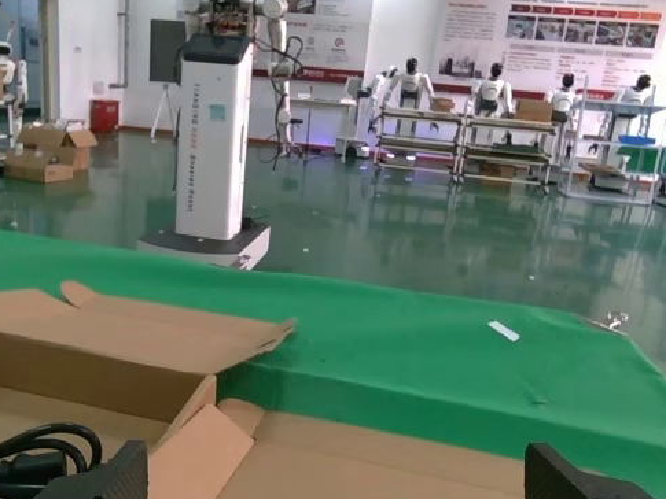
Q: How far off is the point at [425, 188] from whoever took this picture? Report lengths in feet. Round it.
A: It's roughly 18 ft from the lens.
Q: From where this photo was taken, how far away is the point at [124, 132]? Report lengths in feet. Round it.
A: Depth: 23 ft.
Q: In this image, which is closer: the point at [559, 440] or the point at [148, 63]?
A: the point at [559, 440]
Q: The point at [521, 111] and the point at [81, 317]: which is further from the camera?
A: the point at [521, 111]
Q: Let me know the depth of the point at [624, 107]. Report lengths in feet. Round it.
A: Maybe 19 ft.
